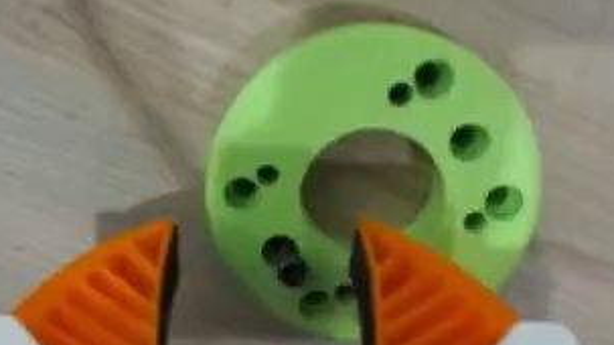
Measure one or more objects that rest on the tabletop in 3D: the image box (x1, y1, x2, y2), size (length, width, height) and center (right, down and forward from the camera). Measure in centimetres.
1. green plastic ring: [205, 24, 541, 341], [8.5, 7.8, 2.1], [1.5, 0.0, 20.5] cm

